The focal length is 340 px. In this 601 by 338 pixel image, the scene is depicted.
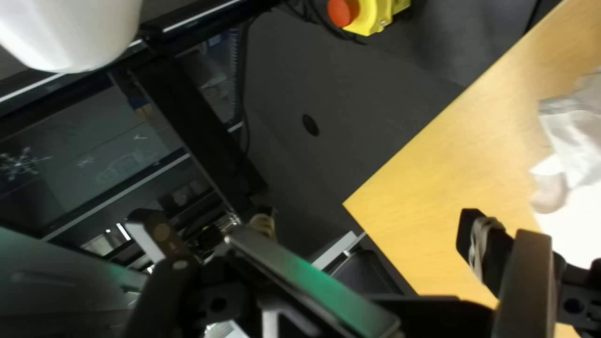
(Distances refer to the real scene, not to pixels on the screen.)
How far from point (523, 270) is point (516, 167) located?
37.5 cm

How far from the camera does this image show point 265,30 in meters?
2.641

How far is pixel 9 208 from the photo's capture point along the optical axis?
3.055 m

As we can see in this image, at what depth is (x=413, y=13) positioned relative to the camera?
45.1 cm

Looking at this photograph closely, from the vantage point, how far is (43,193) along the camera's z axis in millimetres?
3188

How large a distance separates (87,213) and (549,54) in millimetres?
4177

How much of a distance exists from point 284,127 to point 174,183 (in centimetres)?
181.6

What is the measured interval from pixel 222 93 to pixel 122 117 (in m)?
1.095

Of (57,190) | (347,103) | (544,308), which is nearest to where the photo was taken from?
(544,308)

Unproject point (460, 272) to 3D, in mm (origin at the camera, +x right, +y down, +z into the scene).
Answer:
(290, 185, 633)

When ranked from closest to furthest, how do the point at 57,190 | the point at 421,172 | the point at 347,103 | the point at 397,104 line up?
1. the point at 421,172
2. the point at 397,104
3. the point at 347,103
4. the point at 57,190

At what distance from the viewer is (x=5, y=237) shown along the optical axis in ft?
9.946

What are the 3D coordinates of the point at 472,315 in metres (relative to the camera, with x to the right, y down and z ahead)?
(0.044, 0.037, 0.088)

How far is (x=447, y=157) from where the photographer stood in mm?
496

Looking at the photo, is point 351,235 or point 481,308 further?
point 351,235

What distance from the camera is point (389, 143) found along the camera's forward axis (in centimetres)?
224.0

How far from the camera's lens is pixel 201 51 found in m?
3.738

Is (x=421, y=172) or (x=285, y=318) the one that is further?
(x=421, y=172)

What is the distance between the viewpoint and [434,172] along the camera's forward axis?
1.758ft

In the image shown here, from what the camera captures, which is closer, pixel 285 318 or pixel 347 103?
pixel 285 318

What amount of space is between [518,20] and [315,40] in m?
1.973

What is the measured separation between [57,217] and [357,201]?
3714mm

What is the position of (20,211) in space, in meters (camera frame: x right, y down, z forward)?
(-2.570, 0.367, 3.145)
